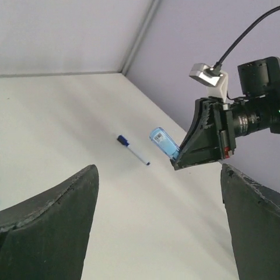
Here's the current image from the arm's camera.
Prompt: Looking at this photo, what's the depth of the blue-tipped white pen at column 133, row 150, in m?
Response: roughly 0.64 m

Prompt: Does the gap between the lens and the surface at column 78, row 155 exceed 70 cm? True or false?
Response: false

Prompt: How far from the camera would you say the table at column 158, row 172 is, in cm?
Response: roughly 62 cm

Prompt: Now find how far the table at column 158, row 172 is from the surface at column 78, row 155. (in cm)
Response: roughly 20 cm

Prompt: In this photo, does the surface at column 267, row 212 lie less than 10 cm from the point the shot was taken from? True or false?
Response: true

